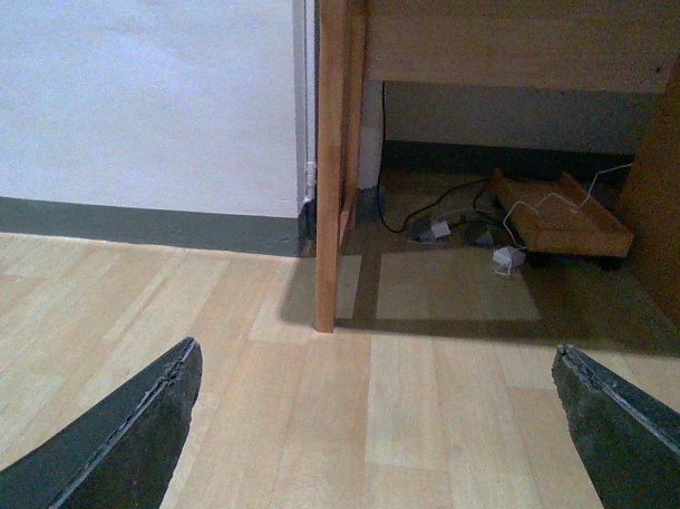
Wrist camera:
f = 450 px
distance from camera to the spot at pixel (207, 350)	32.9 inches
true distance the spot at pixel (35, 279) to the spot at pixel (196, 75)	24.1 inches
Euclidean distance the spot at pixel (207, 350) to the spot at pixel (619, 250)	38.7 inches
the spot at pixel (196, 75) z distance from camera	40.6 inches
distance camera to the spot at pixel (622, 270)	43.6 inches
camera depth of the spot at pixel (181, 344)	3.7 inches
